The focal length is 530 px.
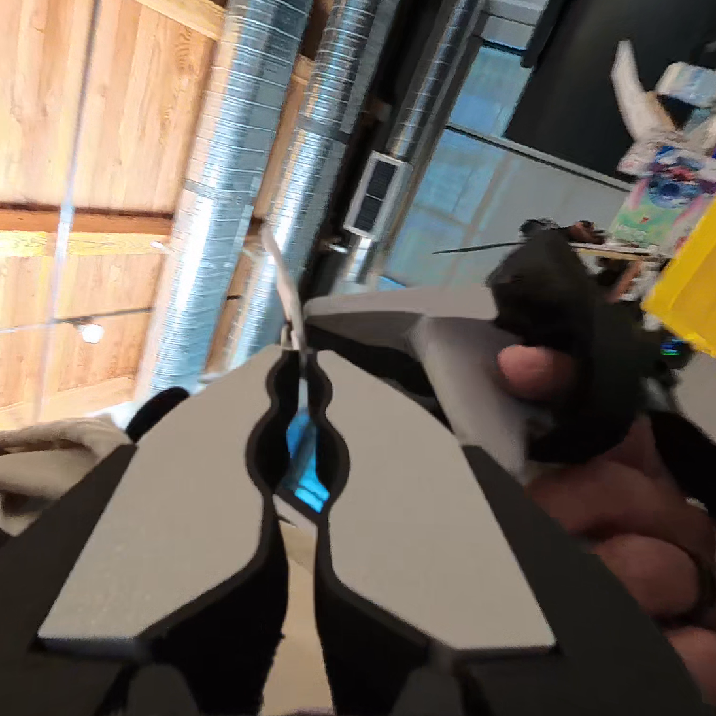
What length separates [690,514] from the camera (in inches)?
6.36

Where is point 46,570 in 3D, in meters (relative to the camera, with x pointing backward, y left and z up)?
(-0.065, 0.042, -0.029)

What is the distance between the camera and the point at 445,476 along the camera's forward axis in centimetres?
8.9

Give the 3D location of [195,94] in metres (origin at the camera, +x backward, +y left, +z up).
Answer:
(-3.391, 1.064, 1.652)

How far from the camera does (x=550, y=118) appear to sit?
3635 mm

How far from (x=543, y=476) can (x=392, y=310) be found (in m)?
0.066

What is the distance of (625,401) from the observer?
0.510 feet

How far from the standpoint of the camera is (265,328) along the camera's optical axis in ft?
13.501

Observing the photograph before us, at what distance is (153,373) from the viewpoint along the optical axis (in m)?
3.457

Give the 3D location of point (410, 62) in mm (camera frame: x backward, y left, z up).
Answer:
(-5015, -411, 2600)

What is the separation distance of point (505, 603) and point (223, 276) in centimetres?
354.0

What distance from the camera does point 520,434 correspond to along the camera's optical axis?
15.1 cm

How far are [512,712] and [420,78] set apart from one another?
16.865ft

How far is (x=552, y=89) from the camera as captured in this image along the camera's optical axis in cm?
360.9

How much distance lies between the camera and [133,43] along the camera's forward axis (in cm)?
286.1
